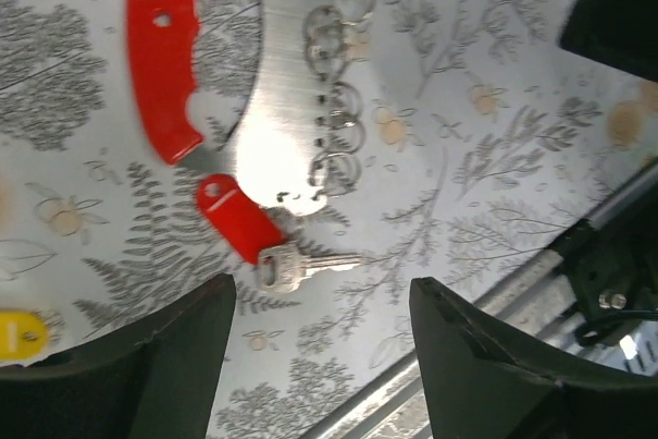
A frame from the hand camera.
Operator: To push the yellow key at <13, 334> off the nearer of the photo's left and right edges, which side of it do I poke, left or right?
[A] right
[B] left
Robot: [A] right
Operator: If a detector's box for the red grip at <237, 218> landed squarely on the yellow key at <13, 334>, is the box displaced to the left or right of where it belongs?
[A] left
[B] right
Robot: [A] left
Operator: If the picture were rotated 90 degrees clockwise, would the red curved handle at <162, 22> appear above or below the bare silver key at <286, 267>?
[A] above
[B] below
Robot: [A] above
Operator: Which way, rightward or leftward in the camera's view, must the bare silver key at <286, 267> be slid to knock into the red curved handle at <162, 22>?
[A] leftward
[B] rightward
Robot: [A] leftward
